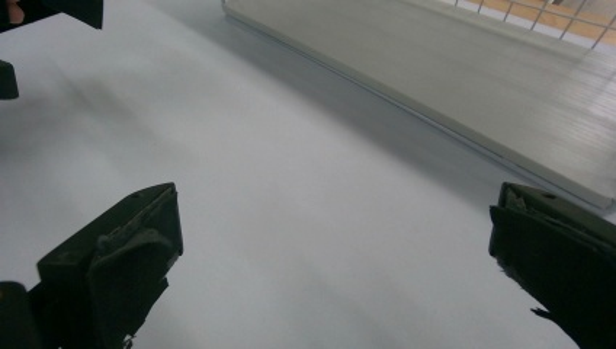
What is the range offset of the spot at pixel [305, 83] behind the spot at pixel [95, 233], in centimeters?
Answer: 22.6 centimetres.
Of the spot at pixel [273, 87] and the spot at pixel [336, 143], which sits deeper in the scene?
Answer: The spot at pixel [273, 87].
What distance is there between the spot at pixel [234, 106] and the spot at pixel [336, 143], in centimeters?
Answer: 9.8 centimetres.
The spot at pixel [39, 178] and the spot at pixel [286, 317]: which of them is farther from the lens?
Answer: The spot at pixel [39, 178].
Tell me the distance between the camera and the spot at pixel [234, 106]. (in centimeters)
Answer: 27.5 centimetres.
Between the spot at pixel [39, 178] and the spot at pixel [286, 317], how far is it, in centimeters?
Answer: 21.7 centimetres.
